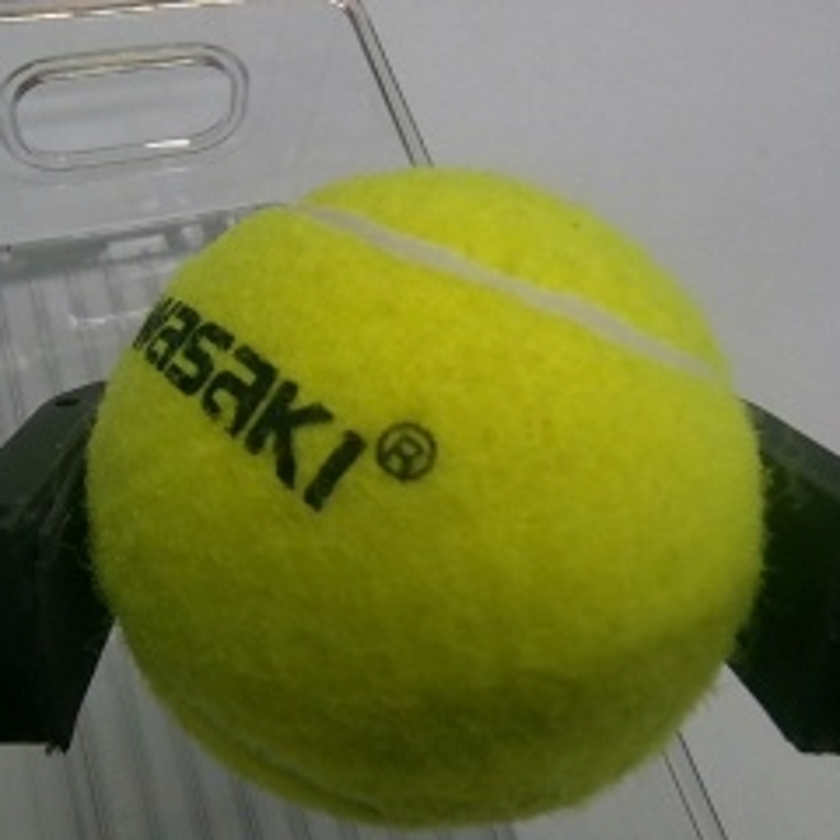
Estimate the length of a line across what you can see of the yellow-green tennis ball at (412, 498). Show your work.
Actual span ≈ 5.0 cm
Opposite edges: (89, 498), (761, 498)
Span in pixels = 761 - 89 = 672 px
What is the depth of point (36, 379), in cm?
20.4
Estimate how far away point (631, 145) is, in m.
0.261
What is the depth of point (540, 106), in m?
0.262
